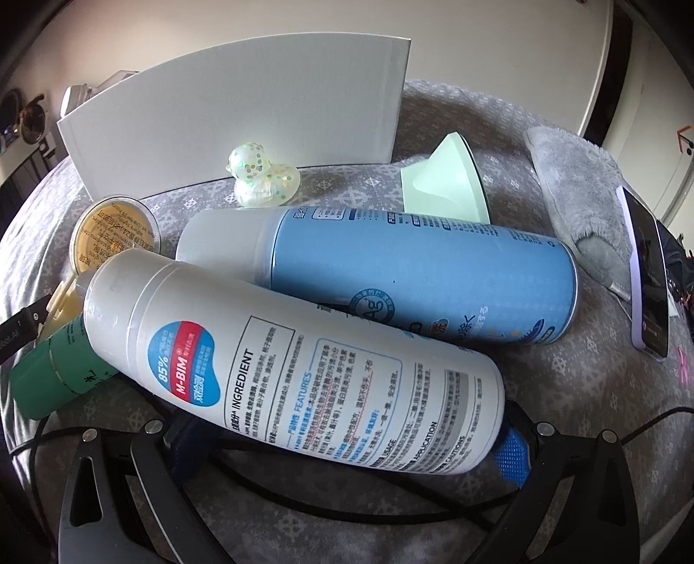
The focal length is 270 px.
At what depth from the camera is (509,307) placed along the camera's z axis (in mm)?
88

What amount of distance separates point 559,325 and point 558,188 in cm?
18.2

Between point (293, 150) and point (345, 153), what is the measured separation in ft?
0.135

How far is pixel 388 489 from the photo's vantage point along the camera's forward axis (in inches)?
3.25

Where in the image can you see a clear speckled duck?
(263, 178)

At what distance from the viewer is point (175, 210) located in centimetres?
16.5

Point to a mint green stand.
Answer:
[447,182]

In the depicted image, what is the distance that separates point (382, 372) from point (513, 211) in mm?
198

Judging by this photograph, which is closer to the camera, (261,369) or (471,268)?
(261,369)

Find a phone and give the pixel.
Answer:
(646,269)

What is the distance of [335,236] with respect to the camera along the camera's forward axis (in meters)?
0.094

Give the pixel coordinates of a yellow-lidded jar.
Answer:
(115, 232)

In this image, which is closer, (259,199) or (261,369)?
(261,369)

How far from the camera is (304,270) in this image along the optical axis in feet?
0.306

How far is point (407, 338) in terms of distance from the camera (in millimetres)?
75

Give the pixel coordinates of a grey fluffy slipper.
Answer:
(581, 182)

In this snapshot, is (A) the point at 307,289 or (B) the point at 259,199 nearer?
(A) the point at 307,289

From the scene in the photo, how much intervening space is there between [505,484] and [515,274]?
0.092 metres

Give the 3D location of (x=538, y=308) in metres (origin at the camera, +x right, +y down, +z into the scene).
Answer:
(0.076, 0.007, 0.086)

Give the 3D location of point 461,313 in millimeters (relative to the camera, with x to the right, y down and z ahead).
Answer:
(41, 8, 90)

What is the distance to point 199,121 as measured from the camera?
0.140m

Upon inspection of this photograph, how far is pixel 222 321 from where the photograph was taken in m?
0.061

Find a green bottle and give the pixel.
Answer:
(57, 373)
